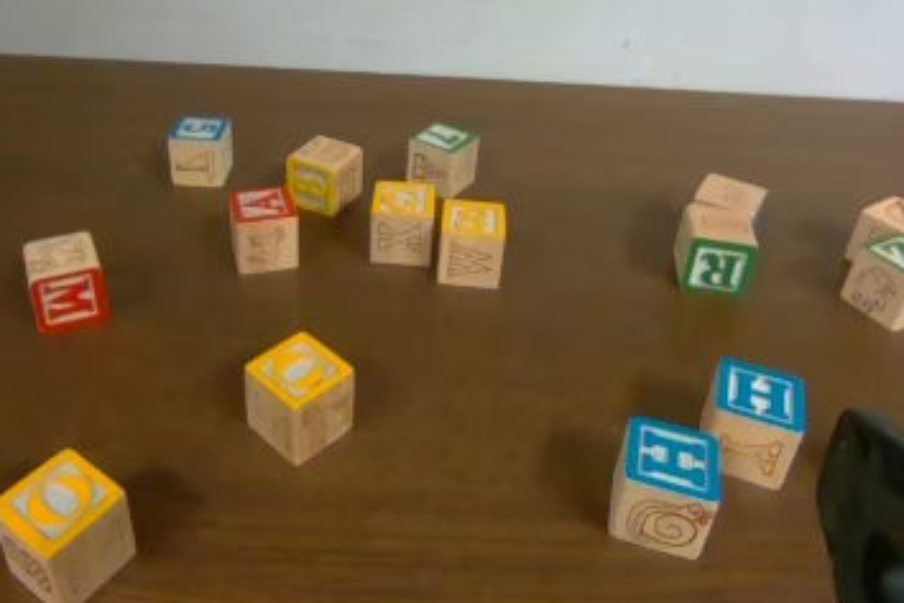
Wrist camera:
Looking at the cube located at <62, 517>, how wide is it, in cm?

That'd be about 4.0 cm.

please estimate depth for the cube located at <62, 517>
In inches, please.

Around 9.8 in.

